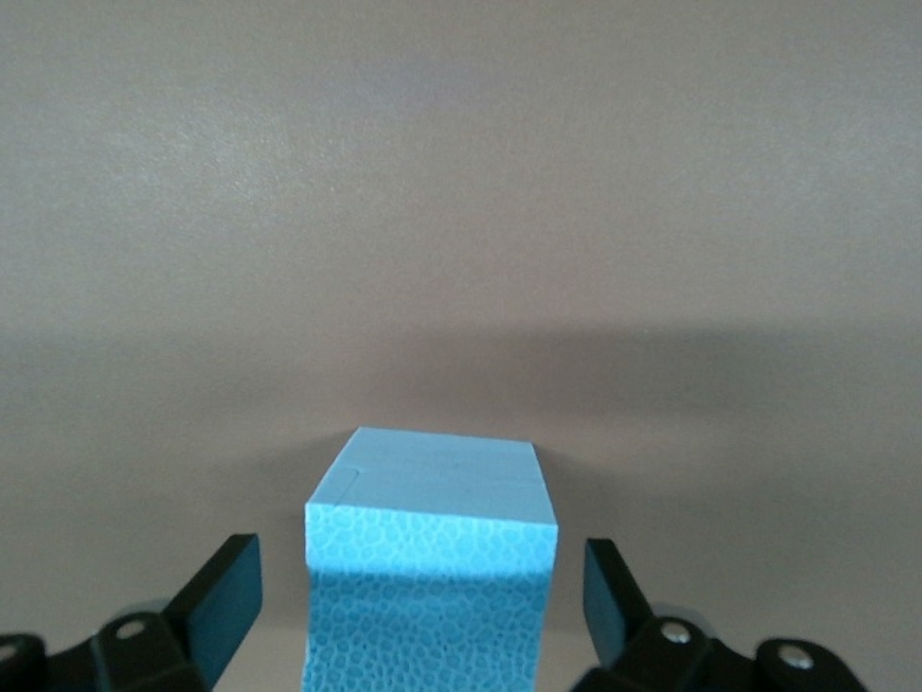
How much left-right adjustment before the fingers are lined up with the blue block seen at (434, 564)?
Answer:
0.003 m to the right
